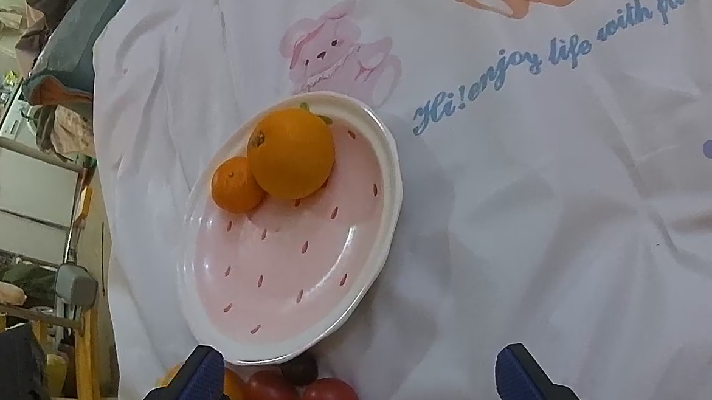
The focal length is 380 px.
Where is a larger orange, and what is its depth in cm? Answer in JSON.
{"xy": [291, 146], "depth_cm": 22.5}
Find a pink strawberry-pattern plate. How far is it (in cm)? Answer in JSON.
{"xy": [268, 280], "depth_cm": 26.1}
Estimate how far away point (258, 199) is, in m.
0.28
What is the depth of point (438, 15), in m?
0.23
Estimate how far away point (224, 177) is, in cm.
26.9
